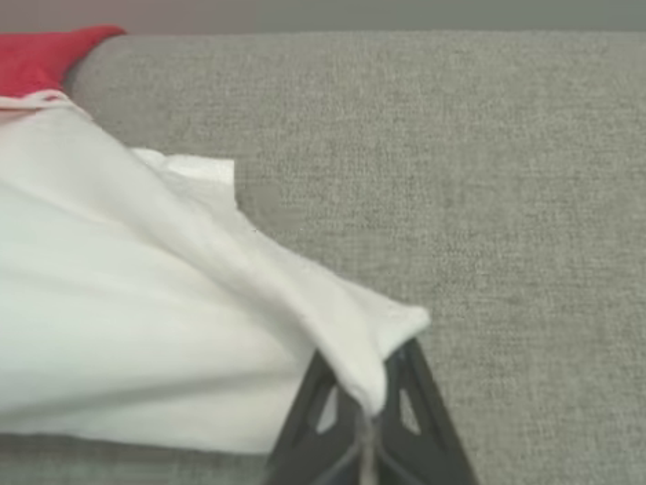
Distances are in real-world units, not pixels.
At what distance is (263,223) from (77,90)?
9.2cm

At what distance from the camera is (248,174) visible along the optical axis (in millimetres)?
207

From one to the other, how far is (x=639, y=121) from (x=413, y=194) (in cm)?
8.6

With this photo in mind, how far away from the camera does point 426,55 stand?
249 millimetres

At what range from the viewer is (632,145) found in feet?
0.716

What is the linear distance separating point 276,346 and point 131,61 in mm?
162

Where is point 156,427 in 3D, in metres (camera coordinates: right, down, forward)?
(-0.032, 0.036, 0.131)

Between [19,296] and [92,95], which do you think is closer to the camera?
[19,296]

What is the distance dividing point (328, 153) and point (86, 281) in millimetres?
103

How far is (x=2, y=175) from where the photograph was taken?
0.142m

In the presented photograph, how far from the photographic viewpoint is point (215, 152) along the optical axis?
213 millimetres

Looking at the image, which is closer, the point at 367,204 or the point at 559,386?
the point at 559,386

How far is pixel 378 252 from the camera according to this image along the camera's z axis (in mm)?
187

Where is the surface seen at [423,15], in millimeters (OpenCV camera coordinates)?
(63, -141, 429)

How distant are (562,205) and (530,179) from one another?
13mm

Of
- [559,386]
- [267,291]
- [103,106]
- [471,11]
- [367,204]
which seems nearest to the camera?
[267,291]

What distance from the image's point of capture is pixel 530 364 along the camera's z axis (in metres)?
0.167

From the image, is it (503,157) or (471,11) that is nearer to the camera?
(503,157)

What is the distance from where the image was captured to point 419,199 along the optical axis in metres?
0.201

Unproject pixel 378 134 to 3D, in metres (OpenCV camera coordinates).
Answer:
(0.018, -0.034, 0.220)

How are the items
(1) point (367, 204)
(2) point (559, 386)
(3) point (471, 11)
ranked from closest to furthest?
(2) point (559, 386), (1) point (367, 204), (3) point (471, 11)

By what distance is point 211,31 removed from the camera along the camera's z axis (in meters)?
0.447
